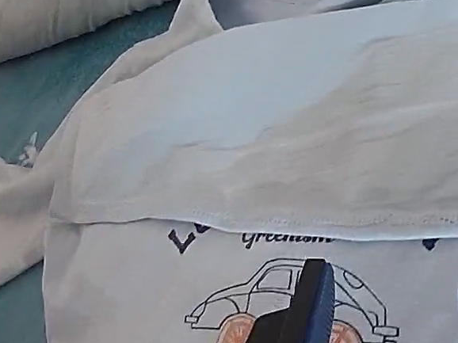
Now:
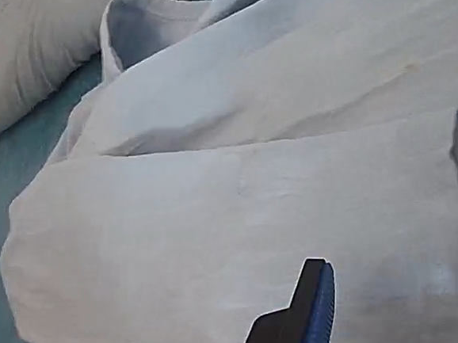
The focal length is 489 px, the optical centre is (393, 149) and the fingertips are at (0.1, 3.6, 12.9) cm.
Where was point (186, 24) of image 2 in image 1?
[278, 5]
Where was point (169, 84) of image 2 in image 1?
[277, 53]
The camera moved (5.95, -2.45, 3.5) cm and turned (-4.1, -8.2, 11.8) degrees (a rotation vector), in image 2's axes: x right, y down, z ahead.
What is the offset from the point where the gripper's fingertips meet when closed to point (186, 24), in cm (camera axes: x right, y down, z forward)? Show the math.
Same point in image 1: (278, 5)
Lens distortion: too large to triangulate
Depth by eye ~ 21.9 cm
Right of the camera ~ -10.2 cm
Down from the camera ~ -6.1 cm
Offset = (right, down, depth) - fingertips = (-10.2, -6.1, 21.9) - (0.1, 3.6, 12.9) = (-10.3, -9.7, 9.0) cm
If I closed now, would that point be between the fingertips? no
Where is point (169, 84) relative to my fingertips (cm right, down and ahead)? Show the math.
Same point in image 1: (277, 53)
Lens distortion: too large to triangulate
Depth by eye ~ 18.2 cm
Right of the camera ~ -9.1 cm
Down from the camera ~ -2.6 cm
Offset = (right, down, depth) - fingertips = (-9.1, -2.6, 18.2) - (0.1, 3.6, 12.9) = (-9.2, -6.2, 5.3) cm
If I closed now, would that point be between the fingertips? no
